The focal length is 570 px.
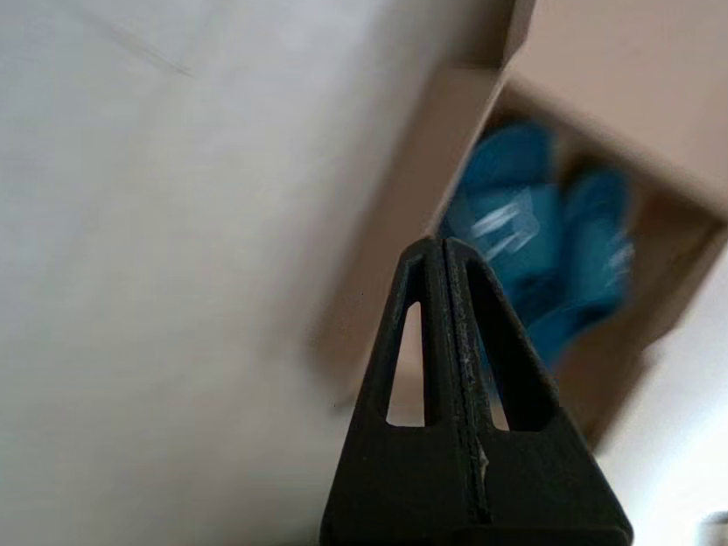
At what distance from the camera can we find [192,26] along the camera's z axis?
479mm

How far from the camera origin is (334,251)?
0.605m

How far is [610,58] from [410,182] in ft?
0.689

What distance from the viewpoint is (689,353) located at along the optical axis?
0.635 metres

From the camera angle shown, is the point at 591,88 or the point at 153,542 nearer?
the point at 591,88

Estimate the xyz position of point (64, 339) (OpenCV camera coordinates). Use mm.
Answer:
(-277, 62, 540)

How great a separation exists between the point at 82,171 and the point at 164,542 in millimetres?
432

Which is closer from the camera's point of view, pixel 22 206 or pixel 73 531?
pixel 22 206

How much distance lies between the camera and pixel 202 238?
55.0 centimetres

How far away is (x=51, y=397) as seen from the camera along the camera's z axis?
55.6 cm

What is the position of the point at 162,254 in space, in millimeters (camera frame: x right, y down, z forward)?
(-188, -17, 542)

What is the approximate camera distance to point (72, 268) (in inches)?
20.43

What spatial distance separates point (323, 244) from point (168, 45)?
23.0cm

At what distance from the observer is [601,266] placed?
54.3cm

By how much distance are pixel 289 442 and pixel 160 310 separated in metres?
0.227

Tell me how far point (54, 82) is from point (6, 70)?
0.105 feet

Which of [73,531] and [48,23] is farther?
[73,531]

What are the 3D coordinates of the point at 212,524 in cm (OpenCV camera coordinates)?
(-17.9, 29.8, 67.7)

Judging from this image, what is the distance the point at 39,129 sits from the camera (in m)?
0.470

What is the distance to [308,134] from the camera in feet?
1.799

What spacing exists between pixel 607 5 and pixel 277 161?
324mm
